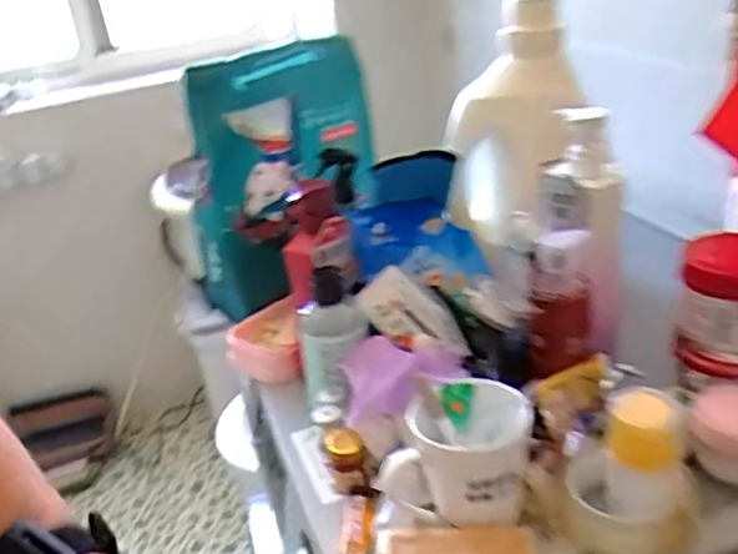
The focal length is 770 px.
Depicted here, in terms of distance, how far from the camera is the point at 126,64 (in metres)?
1.89

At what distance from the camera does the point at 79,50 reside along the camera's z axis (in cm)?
182.8

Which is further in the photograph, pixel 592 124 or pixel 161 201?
pixel 161 201

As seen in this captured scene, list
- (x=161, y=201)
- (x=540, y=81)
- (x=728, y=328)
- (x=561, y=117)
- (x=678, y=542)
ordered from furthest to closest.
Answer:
(x=161, y=201)
(x=540, y=81)
(x=561, y=117)
(x=728, y=328)
(x=678, y=542)

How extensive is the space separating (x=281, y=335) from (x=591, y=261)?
1.080 ft

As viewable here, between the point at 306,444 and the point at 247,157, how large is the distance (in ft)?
1.01

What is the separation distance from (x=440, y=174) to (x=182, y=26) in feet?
4.37

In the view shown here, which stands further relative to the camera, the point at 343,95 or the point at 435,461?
the point at 343,95

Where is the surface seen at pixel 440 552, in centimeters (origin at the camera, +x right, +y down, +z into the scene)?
(4.8, 18.4, 51.4)

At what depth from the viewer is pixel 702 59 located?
888mm

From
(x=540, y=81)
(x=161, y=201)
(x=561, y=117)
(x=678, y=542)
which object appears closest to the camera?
(x=678, y=542)

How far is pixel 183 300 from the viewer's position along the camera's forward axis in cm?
171.8

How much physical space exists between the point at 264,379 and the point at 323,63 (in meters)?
0.33

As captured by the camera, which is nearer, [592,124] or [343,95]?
[592,124]

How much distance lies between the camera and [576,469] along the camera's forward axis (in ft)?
1.95

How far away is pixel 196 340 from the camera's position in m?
1.67

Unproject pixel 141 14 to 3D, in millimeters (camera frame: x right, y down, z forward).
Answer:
(-558, -644, 1888)

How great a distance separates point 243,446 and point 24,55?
114.7cm

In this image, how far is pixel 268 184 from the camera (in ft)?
2.67

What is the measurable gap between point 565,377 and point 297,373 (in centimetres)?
26.1

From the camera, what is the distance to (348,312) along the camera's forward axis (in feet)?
2.25

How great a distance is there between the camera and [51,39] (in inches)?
71.42

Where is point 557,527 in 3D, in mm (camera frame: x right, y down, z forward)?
(138, 182, 561)
